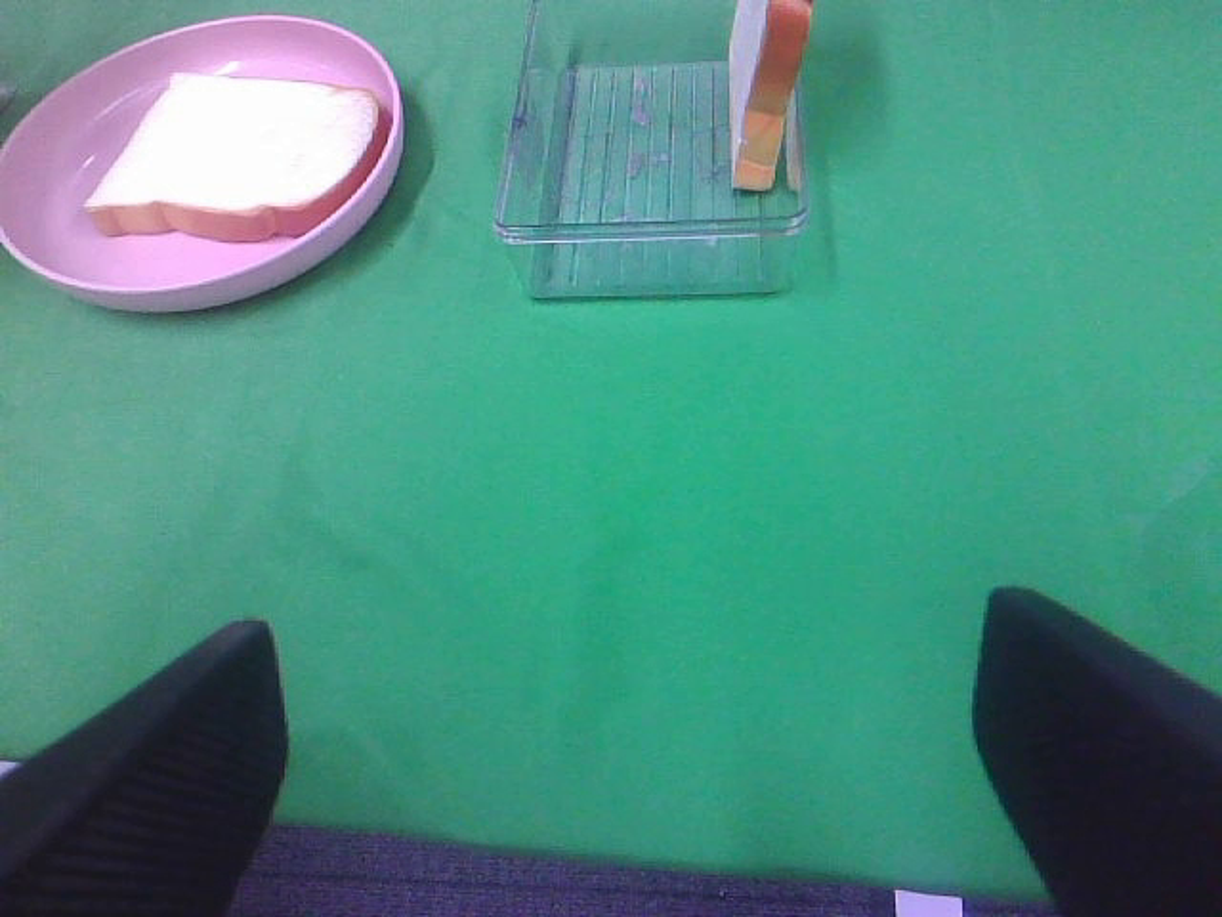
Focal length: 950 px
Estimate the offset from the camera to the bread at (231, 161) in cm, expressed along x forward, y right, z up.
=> (46.1, -18.2, 12.7)
